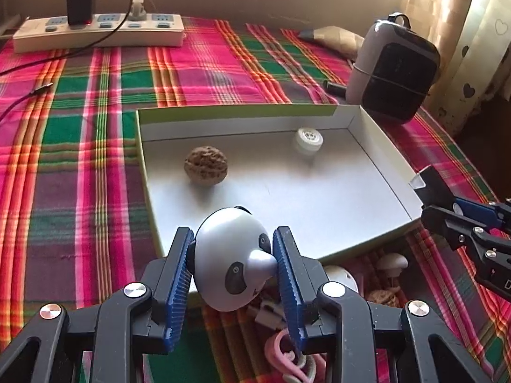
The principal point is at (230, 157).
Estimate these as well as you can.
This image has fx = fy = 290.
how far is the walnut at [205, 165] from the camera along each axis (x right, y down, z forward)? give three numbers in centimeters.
(-2.2, 0.1, 20.5)
